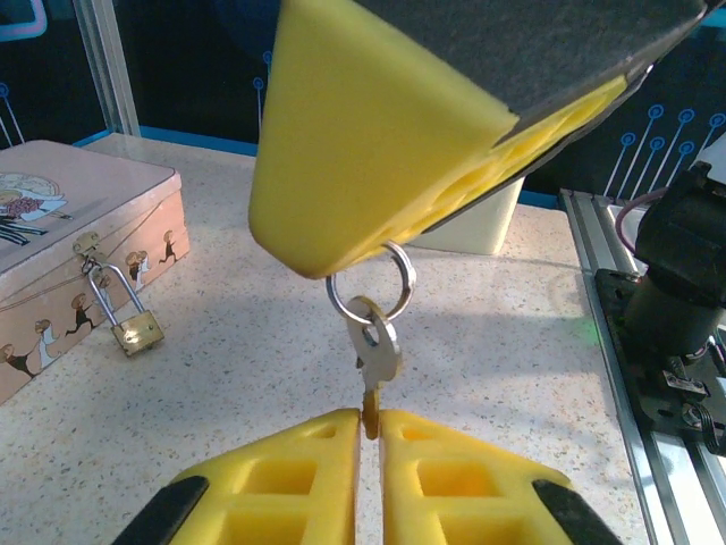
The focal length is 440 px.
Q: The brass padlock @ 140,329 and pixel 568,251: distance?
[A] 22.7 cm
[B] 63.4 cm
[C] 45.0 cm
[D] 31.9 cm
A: C
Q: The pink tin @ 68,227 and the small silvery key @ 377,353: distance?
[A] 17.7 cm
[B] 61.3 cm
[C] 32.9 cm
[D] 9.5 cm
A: C
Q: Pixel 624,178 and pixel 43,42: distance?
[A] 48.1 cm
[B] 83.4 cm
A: B
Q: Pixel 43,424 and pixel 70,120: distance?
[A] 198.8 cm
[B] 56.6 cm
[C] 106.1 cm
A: B
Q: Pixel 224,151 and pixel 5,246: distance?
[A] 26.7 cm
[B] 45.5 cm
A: B
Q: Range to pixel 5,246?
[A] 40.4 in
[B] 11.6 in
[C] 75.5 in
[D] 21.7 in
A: B
